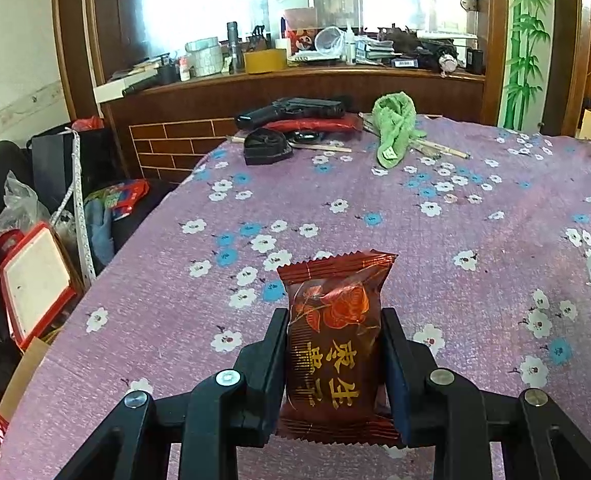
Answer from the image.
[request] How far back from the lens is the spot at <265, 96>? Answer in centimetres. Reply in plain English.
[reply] It's 71.0 cm away.
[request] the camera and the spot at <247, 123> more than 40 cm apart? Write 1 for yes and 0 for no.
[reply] 1
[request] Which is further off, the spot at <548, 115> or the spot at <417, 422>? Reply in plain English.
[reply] The spot at <548, 115>.
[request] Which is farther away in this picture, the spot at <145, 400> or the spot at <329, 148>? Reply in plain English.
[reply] The spot at <329, 148>, it's more distant.
